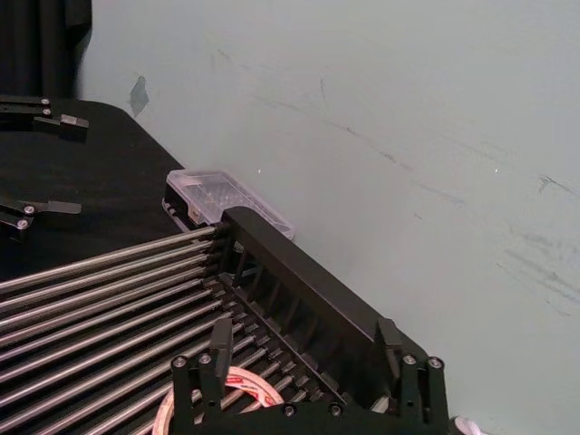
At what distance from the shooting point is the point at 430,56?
0.296 metres

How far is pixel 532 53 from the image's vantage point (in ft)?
0.816

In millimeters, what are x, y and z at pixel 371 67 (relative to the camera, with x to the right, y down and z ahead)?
(74, -147, 335)

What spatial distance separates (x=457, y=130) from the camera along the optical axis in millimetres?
291

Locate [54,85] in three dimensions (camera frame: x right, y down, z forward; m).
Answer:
(-0.546, -0.316, 0.812)

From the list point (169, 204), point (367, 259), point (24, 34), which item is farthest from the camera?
point (24, 34)

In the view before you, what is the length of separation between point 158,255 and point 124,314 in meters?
0.059

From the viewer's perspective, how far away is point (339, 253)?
398mm

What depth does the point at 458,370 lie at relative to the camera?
0.325 metres

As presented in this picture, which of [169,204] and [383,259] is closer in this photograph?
[383,259]

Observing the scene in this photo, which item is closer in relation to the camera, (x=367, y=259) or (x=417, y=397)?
(x=417, y=397)

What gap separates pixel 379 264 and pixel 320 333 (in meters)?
0.108

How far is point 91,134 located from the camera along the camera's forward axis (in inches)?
23.08

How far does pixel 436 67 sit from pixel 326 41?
4.87 inches

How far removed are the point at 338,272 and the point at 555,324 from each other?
202 mm

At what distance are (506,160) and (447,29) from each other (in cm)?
11.6

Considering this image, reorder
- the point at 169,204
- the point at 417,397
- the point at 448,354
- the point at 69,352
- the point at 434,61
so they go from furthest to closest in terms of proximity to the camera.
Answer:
1. the point at 169,204
2. the point at 448,354
3. the point at 434,61
4. the point at 69,352
5. the point at 417,397

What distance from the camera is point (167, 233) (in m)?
0.425

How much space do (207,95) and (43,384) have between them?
1.362 ft

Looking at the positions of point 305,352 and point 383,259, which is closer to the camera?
point 305,352

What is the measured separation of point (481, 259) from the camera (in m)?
0.295

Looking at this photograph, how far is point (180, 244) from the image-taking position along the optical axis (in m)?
0.305

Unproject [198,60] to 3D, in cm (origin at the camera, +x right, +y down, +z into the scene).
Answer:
(-13.9, -24.1, 52.5)
